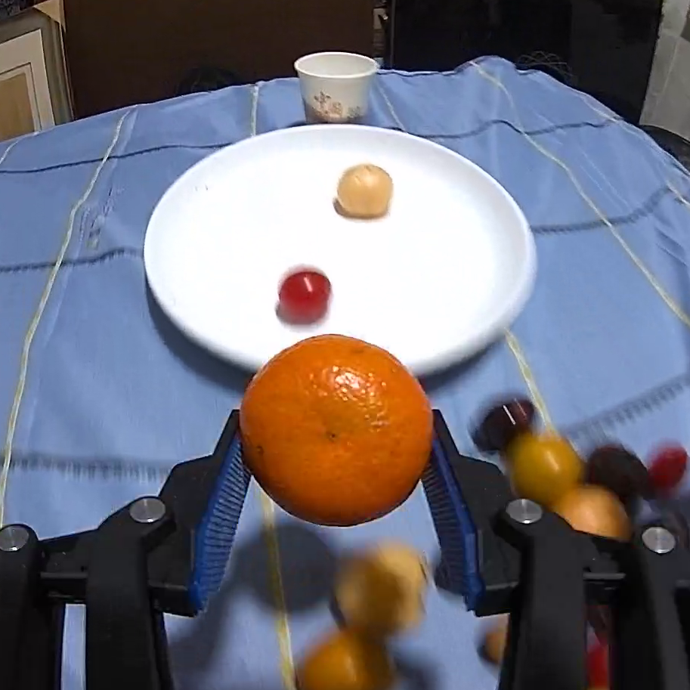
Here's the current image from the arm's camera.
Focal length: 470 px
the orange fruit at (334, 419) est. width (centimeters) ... 4.4
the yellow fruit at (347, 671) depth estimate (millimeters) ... 133
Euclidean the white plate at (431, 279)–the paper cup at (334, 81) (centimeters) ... 19.0
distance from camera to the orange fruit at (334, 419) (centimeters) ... 9.5
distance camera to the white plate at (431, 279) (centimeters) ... 30.7
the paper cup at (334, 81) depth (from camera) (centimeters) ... 35.7
